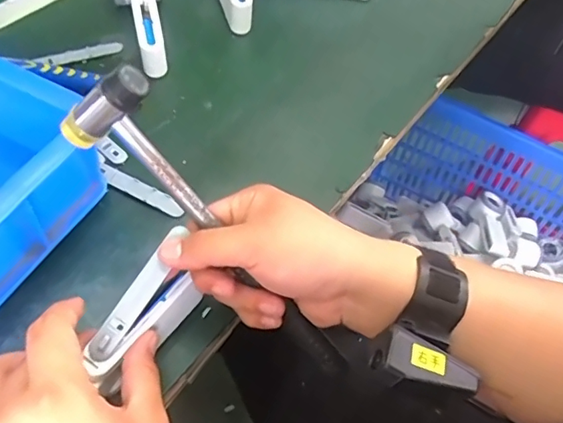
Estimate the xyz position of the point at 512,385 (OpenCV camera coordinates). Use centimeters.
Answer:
(15.1, 11.4, 34.2)

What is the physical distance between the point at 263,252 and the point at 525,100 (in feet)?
2.763

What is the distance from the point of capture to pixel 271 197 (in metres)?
0.347

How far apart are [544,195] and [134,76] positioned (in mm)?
962

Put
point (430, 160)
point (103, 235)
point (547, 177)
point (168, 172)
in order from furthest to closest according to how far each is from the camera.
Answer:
1. point (430, 160)
2. point (547, 177)
3. point (103, 235)
4. point (168, 172)

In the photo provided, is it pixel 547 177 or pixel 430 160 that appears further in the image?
pixel 430 160

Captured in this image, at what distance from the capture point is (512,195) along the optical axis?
108.3cm

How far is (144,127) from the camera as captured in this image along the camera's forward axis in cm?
49.7

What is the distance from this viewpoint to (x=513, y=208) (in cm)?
111.7

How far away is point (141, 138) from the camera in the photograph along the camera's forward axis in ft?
1.050

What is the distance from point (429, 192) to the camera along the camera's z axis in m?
1.229

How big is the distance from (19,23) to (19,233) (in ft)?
0.963

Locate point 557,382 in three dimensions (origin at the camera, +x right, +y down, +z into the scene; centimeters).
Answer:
(17.6, 10.9, 33.3)

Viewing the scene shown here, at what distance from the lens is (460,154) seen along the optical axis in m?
1.090

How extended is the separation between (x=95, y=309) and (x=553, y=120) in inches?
35.70

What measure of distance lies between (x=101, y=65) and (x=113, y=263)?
0.231 meters

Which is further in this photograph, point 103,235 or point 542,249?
point 542,249

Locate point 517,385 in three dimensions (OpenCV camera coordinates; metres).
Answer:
(0.154, 0.113, 0.341)

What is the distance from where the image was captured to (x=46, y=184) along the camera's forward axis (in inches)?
15.30

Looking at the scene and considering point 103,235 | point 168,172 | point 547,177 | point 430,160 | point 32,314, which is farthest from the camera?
point 430,160

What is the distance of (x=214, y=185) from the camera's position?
0.464m

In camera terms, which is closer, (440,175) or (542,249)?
(542,249)

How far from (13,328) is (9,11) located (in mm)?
364
